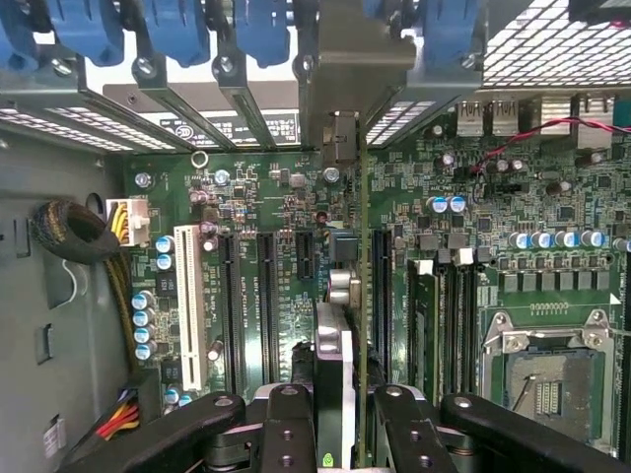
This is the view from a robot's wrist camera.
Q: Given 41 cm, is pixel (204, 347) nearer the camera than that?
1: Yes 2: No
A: 1
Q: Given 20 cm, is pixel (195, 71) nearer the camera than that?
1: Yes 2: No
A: 1
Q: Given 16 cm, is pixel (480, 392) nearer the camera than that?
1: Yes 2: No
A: 2
